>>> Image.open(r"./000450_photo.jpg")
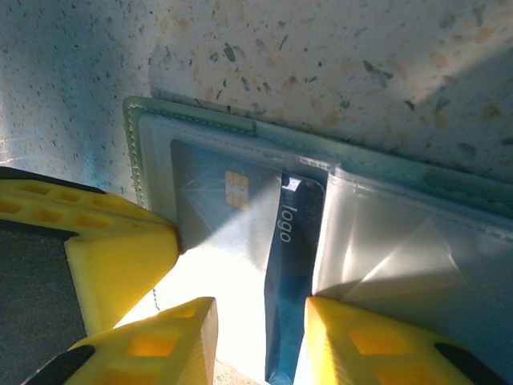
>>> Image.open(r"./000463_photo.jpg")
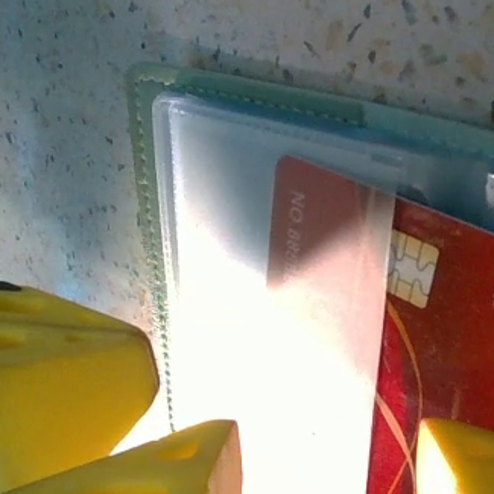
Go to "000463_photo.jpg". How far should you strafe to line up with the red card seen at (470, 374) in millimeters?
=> Right 22 millimeters
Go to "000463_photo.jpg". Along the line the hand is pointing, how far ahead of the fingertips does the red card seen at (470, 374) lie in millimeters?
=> About 5 millimeters
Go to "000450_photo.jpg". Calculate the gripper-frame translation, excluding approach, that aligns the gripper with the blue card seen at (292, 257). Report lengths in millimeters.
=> Right 8 millimeters, up 18 millimeters
